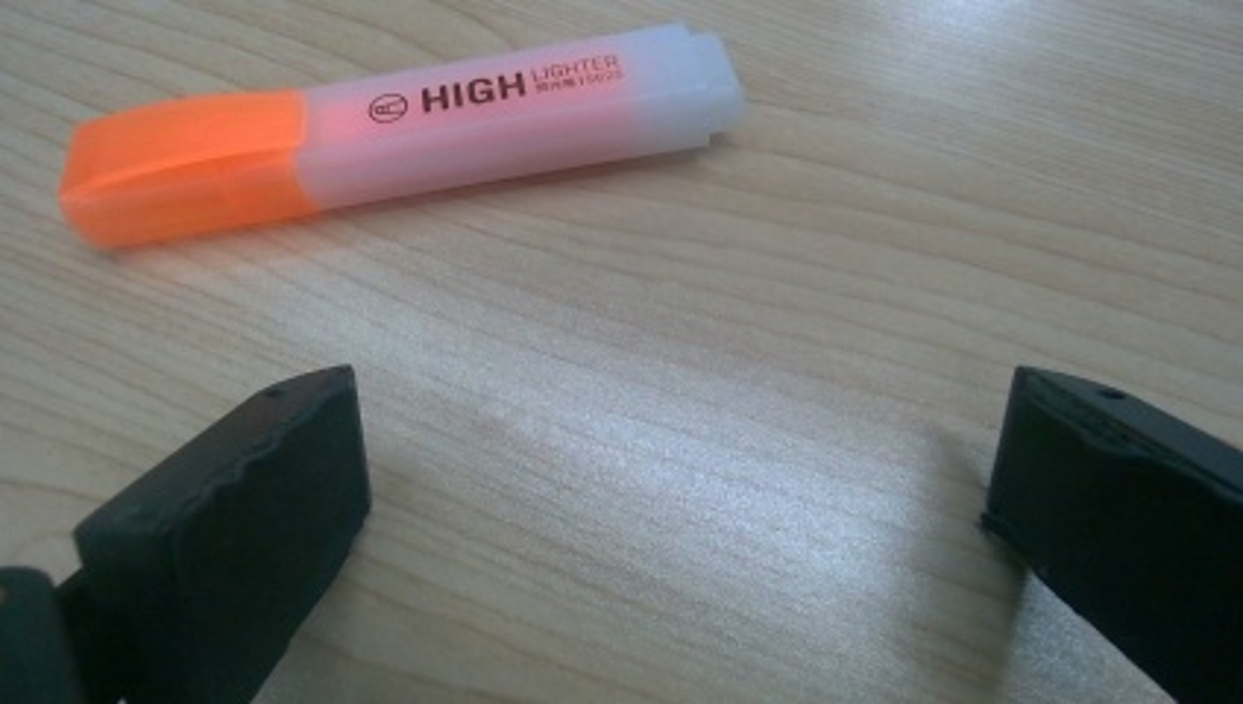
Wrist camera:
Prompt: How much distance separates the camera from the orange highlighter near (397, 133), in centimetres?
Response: Maybe 11.3 cm.

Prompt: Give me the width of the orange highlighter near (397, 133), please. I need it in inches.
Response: Somewhere near 0.9 in.

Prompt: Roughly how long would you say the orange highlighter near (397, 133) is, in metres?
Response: I make the orange highlighter near (397, 133) about 0.120 m.

